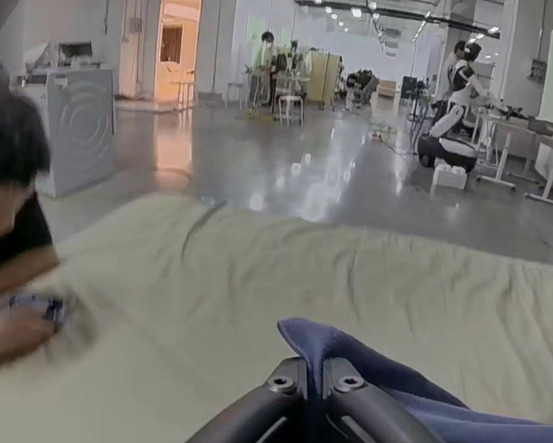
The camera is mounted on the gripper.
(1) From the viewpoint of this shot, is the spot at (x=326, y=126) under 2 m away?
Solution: no
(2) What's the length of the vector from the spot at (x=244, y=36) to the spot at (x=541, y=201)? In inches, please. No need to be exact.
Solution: Straight line: 239 in.
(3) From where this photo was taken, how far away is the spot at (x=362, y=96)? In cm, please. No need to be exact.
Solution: Roughly 647 cm from the viewpoint.
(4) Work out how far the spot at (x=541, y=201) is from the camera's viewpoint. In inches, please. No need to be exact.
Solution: It's roughly 120 in from the lens.
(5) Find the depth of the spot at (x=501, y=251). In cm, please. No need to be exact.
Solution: Roughly 196 cm.
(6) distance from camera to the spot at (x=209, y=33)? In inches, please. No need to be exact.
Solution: It's 246 in away.
